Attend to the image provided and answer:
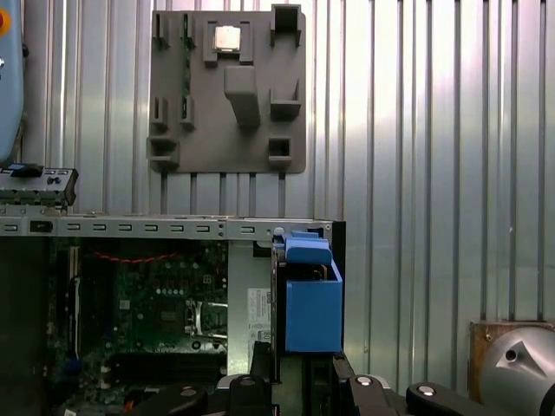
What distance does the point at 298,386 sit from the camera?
12.5cm

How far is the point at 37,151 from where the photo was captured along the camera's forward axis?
455 mm

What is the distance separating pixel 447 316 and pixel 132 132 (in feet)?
1.618

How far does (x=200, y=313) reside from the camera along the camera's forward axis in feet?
1.447

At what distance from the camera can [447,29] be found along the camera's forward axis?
0.466m

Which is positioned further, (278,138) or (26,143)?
(26,143)

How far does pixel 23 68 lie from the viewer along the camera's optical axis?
438mm

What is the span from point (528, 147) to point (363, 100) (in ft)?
0.773

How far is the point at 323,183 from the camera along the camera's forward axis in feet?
1.511

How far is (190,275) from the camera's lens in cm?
44.3

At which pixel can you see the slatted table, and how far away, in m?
(434,130), 0.463 m

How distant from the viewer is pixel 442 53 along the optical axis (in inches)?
18.32

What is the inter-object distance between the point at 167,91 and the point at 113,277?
0.830 feet

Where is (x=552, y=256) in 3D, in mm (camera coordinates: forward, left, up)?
(461, -375, -61)

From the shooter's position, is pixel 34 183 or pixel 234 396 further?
pixel 34 183

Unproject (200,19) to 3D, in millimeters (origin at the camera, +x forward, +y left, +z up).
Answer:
(449, 101, 254)

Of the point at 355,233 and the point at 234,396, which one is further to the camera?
the point at 355,233

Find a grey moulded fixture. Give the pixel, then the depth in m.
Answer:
(227, 91), 0.316 m

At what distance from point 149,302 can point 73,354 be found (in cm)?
9.9
